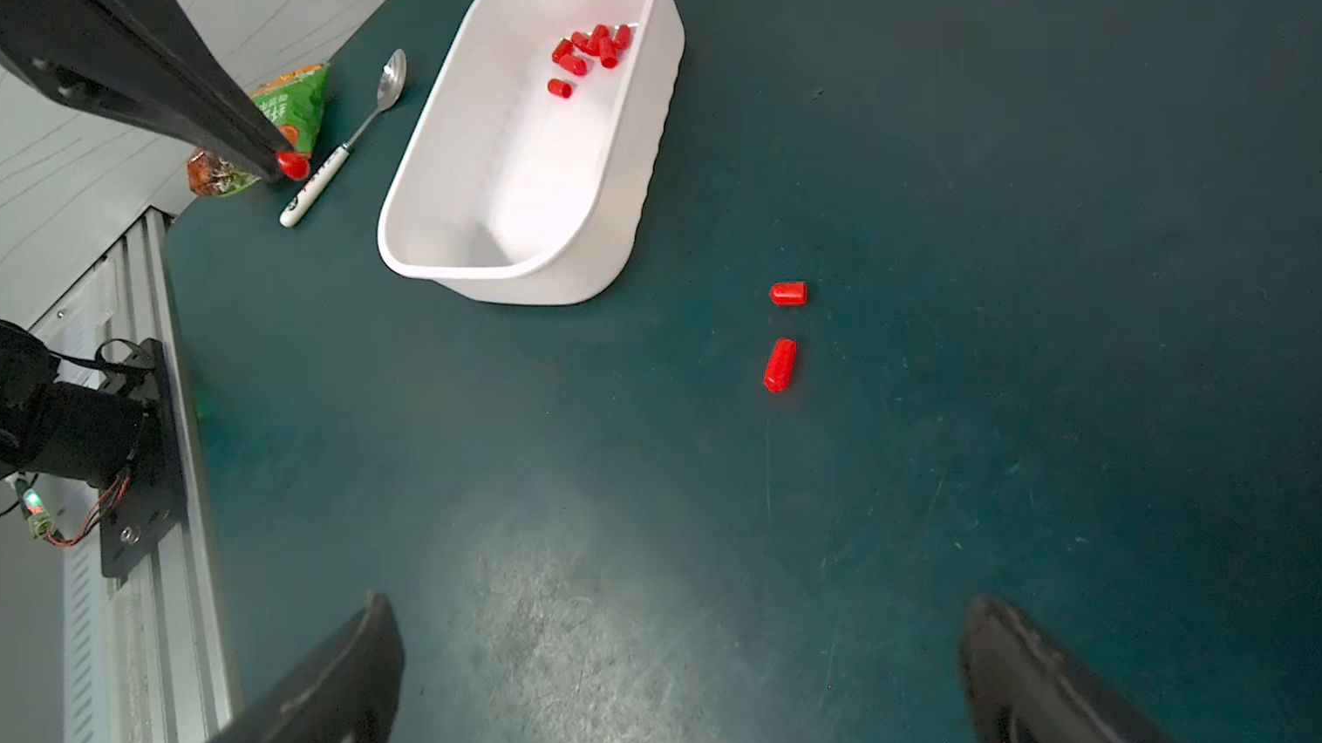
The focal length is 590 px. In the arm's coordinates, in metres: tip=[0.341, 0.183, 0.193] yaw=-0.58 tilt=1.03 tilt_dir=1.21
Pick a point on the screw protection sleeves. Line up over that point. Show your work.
Screw protection sleeves: at (589, 51)
Spot straight below the gripper: (824, 664)
Gap right in the picture ≈ -0.129 m
Gap up in the picture ≈ 0.391 m
Picture right, in the arm's axes = (cos(yaw), sin(yaw)) = (cos(-0.58), sin(-0.58)) = (0.836, -0.548)
Picture up, in the arm's axes = (-sin(yaw), cos(yaw)) = (0.548, 0.836)
Move = gap right · picture right + gap up · picture up = -0.129 · (0.836, -0.548) + 0.391 · (0.548, 0.836) = (0.106, 0.398) m
Goal = tip + move = (0.341, 0.183) + (0.106, 0.398) = (0.447, 0.581) m
Length of the move = √(0.106² + 0.398²) = 0.412 m
Lined up to begin with (within 0.02 m)? 0.412 ≥ 0.02, so no
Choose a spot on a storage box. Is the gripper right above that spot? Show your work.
Storage box: at (525, 194)
Spot straight below the gripper: (824, 664)
Gap right in the picture ≈ -0.183 m
Gap up in the picture ≈ 0.284 m
Picture right, in the arm's axes = (cos(yaw), sin(yaw)) = (cos(-0.58), sin(-0.58)) = (0.836, -0.548)
Picture up, in the arm's axes = (-sin(yaw), cos(yaw)) = (0.548, 0.836)
Move = gap right · picture right + gap up · picture up = -0.183 · (0.836, -0.548) + 0.284 · (0.548, 0.836) = (0.003, 0.338) m
Goal = tip + move = (0.341, 0.183) + (0.003, 0.338) = (0.344, 0.521) m
Length of the move = √(0.003² + 0.338²) = 0.338 m
Lined up (within 0.02 m)? 0.338 ≥ 0.02, so no
